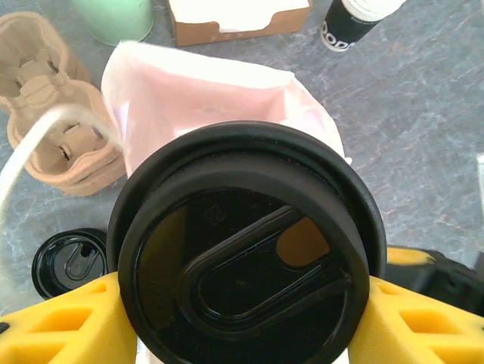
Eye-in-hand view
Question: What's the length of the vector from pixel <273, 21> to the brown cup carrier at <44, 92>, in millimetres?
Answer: 330 millimetres

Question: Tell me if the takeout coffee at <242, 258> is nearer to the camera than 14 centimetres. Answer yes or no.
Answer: Yes

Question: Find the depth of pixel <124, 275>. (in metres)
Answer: 0.082 metres

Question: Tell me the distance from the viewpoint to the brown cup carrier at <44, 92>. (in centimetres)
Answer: 32.0 centimetres

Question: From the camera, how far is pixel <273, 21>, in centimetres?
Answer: 45.0 centimetres

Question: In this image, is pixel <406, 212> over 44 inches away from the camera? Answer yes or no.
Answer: No

